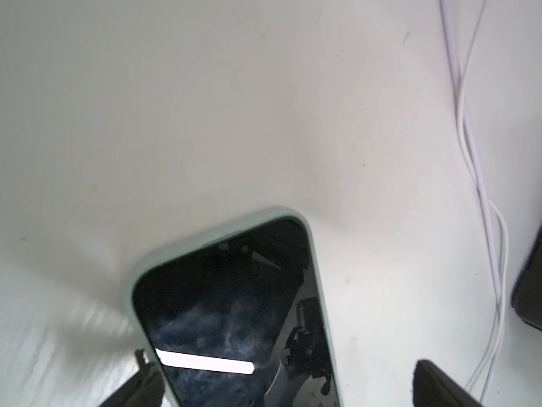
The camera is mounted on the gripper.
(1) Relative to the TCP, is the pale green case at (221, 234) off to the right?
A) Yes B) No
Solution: B
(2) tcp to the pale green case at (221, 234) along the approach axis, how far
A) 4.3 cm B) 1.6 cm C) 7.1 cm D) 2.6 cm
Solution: D
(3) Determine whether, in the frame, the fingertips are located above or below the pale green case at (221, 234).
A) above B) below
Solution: B
